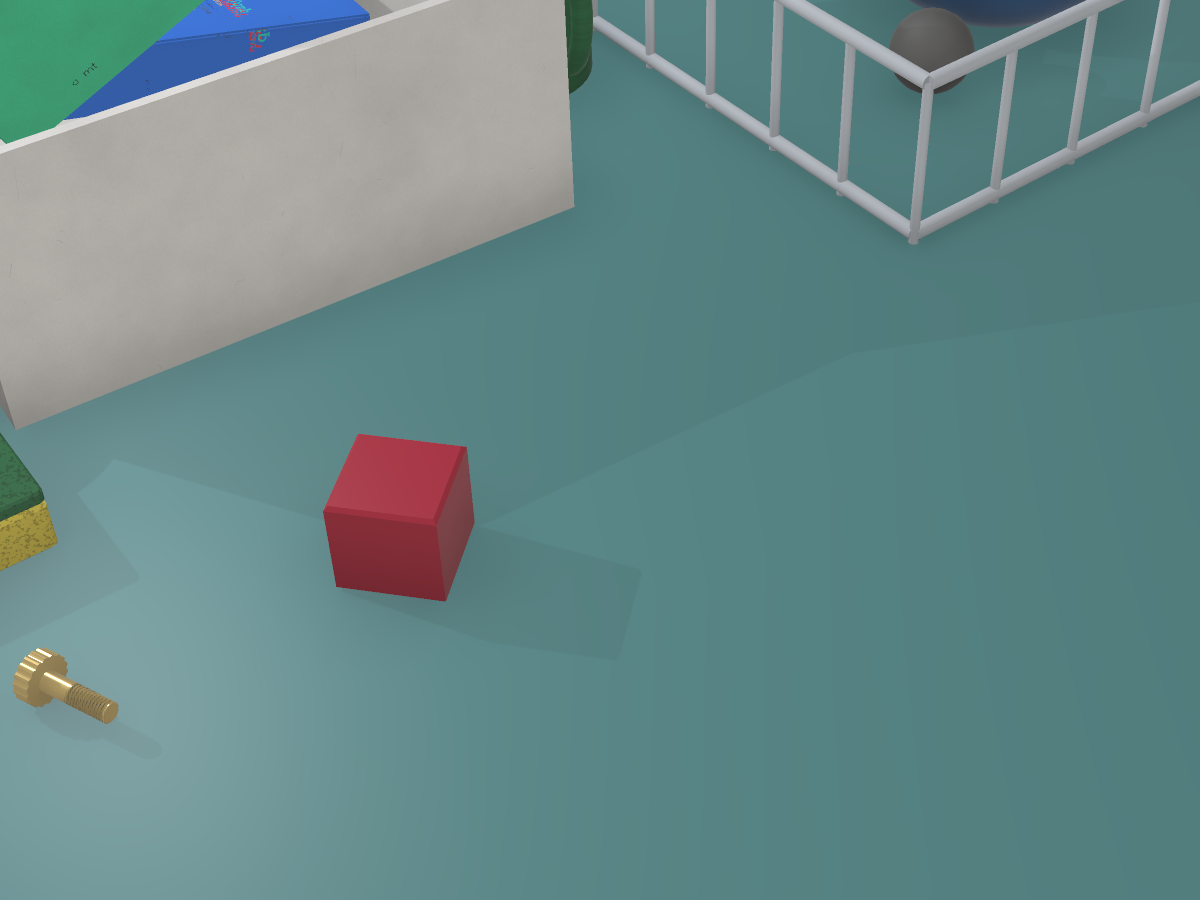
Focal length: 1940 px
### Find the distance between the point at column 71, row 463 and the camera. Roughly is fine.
~75 cm

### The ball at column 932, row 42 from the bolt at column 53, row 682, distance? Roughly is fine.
~49 cm

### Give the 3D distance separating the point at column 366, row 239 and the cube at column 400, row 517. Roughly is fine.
~18 cm

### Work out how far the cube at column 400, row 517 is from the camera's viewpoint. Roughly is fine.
~66 cm

